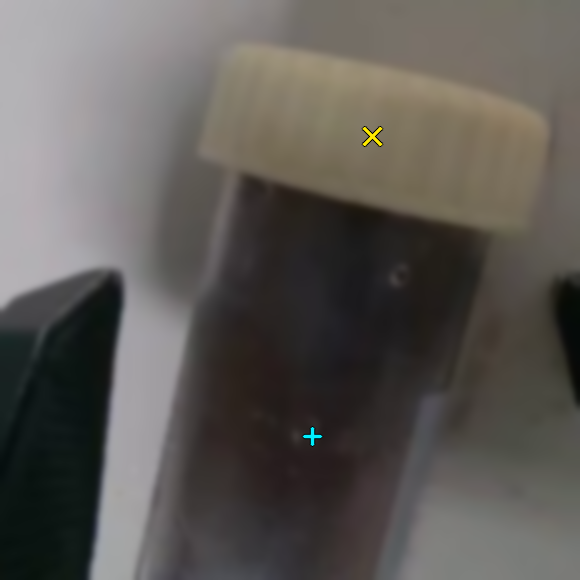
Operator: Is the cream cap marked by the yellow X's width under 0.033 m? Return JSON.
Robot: {"result": true}
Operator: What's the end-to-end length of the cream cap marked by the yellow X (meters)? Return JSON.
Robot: {"result_m": 0.035}
